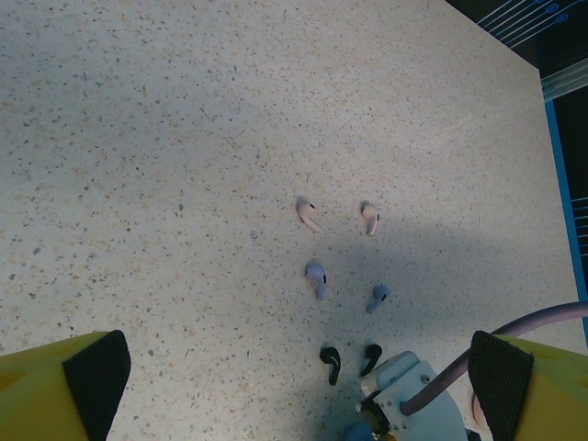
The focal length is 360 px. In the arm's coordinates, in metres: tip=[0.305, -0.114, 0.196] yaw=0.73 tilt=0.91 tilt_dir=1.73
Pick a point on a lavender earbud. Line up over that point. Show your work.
Lavender earbud: pixel (315, 271)
Where the gripper would land: (143, 327)
Offset right in the picture ≈ 0.139 m
Offset up in the picture ≈ 0.046 m
Picture right, in the arm's axes = (cos(yaw), sin(yaw)) = (cos(0.73), sin(0.73)) = (0.745, 0.667)
Picture up, in the arm's axes = (-sin(yaw), cos(yaw)) = (-0.667, 0.745)
Move = offset right · picture right + offset up · picture up = 0.139 · (0.745, 0.667) + 0.046 · (-0.667, 0.745) = (0.073, 0.127) m
New position = tip + move = (0.305, -0.114) + (0.073, 0.127) = (0.378, 0.013) m
Distance to move = √(0.073² + 0.127²) = 0.146 m
Already lined up (within 0.02 m)? 0.146 ≥ 0.02, so no
